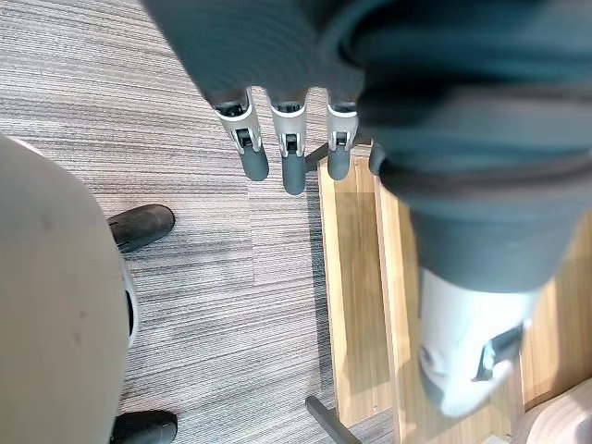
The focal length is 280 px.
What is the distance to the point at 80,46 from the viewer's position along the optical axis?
17.71 inches

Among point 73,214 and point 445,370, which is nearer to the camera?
point 445,370

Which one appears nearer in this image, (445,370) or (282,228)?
(445,370)

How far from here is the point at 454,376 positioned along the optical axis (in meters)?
0.08

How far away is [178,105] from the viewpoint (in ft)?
1.69

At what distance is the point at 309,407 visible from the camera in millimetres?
605

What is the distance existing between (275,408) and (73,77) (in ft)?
2.30

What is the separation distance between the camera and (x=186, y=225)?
0.51 meters

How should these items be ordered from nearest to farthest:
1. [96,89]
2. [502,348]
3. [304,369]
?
[502,348], [96,89], [304,369]

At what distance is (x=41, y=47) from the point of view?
42.6 cm

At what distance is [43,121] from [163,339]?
1.293 feet

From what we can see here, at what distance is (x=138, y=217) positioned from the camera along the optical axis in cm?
44.3

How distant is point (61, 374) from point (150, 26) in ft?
1.95

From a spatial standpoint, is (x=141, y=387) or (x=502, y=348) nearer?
(x=502, y=348)

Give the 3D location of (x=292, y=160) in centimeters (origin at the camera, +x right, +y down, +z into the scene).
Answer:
(-0.7, -4.1, 16.5)

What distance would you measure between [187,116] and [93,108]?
0.14m

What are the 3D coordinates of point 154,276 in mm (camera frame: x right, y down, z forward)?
(-263, 80, 488)

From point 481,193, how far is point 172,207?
0.53 metres

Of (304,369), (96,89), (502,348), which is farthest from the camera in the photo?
(304,369)

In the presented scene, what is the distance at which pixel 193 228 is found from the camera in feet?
1.71

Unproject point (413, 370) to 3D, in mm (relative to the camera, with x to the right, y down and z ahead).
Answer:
(152, 195, 392)

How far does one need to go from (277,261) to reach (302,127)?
18.56 inches

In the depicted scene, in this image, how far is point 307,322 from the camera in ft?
2.06
